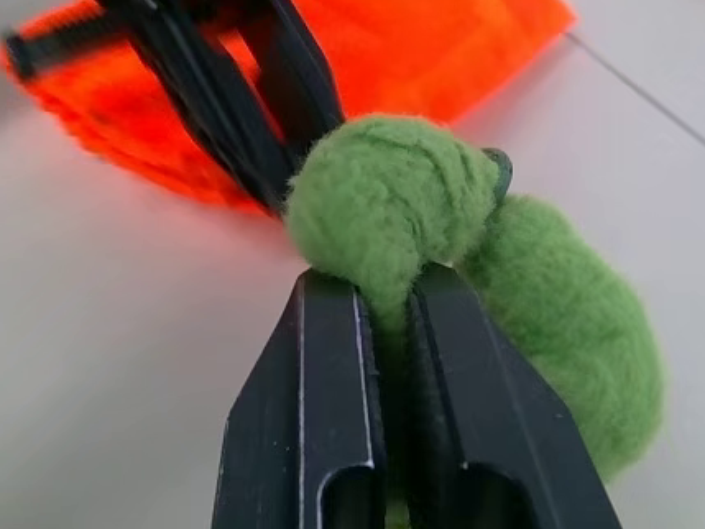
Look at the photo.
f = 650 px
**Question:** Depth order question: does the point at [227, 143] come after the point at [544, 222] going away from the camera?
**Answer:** Yes

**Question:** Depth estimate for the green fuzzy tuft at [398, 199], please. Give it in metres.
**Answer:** 0.088 m

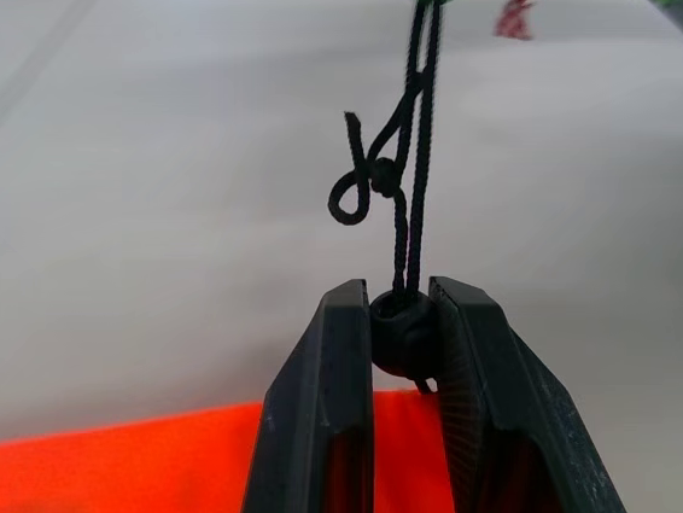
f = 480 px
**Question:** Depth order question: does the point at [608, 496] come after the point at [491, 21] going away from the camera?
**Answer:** No

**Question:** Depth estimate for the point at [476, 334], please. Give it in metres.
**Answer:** 0.073 m

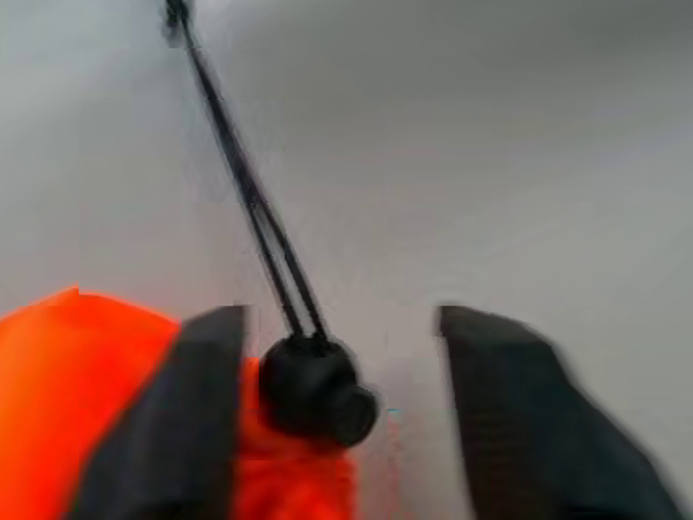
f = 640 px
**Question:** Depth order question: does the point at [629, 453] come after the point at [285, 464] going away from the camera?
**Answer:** No

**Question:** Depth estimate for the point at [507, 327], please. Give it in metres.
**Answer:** 0.095 m

